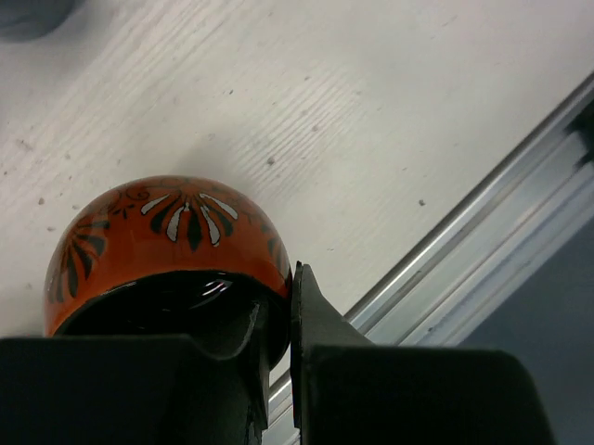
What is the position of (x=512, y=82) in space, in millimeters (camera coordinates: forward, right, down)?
(232, 136, -92)

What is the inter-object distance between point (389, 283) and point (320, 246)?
60mm

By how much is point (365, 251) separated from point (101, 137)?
170 millimetres

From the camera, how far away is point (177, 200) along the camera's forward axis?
0.11m

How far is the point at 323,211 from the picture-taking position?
228mm

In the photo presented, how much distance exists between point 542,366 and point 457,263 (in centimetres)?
15.7

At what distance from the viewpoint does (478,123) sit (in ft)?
0.77

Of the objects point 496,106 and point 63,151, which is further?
point 496,106

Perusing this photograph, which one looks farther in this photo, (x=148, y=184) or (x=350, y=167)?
(x=350, y=167)

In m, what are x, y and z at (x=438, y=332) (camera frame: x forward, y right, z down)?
(0.281, 0.106, 0.083)

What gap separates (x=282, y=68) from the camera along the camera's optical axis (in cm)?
19.6

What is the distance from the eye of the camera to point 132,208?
107mm

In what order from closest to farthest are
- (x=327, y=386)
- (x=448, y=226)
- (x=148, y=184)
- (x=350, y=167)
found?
(x=327, y=386)
(x=148, y=184)
(x=350, y=167)
(x=448, y=226)

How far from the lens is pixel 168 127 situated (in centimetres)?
19.1

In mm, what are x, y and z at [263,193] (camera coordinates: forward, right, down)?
(215, -24, -19)

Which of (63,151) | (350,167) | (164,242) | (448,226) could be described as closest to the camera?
(164,242)

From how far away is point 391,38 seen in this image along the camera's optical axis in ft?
0.67

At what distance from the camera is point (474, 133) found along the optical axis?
0.24 metres

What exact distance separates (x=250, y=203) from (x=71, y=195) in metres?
0.12

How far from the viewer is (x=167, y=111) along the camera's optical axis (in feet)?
0.62

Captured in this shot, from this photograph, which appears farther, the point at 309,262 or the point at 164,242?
the point at 309,262

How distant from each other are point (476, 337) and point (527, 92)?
188 millimetres

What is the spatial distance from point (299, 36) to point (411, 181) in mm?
112
